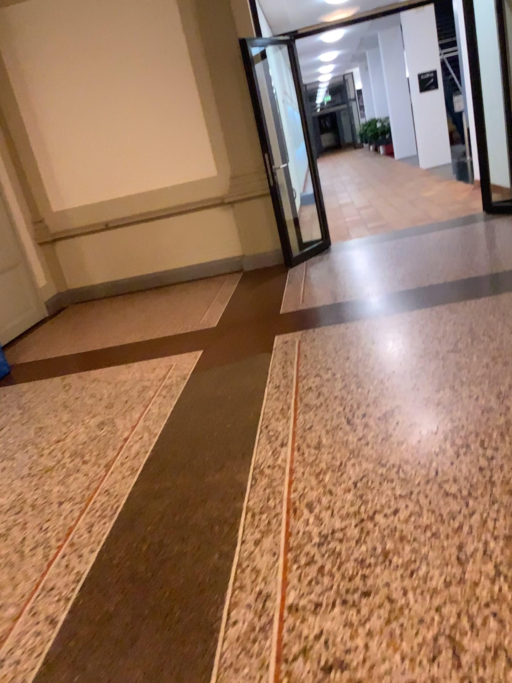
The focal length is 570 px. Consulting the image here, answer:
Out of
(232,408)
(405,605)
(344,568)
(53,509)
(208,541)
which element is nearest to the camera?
(405,605)

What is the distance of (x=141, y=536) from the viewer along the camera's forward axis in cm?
223

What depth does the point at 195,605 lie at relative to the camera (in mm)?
1821

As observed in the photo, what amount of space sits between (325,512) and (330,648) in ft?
1.98

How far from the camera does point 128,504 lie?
97.4 inches

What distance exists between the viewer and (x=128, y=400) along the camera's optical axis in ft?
12.0

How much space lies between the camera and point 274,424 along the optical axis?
9.41ft

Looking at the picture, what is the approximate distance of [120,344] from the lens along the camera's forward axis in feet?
15.9

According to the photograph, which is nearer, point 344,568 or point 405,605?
point 405,605

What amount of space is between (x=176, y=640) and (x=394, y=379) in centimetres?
183

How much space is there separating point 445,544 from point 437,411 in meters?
0.90

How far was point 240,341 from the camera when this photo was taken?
4.27 metres

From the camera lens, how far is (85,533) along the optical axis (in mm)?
2342

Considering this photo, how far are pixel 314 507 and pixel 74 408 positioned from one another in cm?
211

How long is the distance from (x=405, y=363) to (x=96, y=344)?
9.24 ft

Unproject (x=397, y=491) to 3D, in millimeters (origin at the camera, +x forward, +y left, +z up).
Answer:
(2160, -540, -594)

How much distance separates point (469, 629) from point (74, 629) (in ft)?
3.98

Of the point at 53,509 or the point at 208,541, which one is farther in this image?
the point at 53,509

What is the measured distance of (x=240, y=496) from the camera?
2355 mm

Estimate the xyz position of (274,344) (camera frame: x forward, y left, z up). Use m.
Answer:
(4.00, -0.14, -0.07)

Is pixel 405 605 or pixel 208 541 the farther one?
pixel 208 541

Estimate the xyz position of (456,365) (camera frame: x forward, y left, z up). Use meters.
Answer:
(3.05, -1.08, -0.17)

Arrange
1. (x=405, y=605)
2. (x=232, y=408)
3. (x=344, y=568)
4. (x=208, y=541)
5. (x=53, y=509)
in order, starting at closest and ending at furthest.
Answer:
(x=405, y=605), (x=344, y=568), (x=208, y=541), (x=53, y=509), (x=232, y=408)
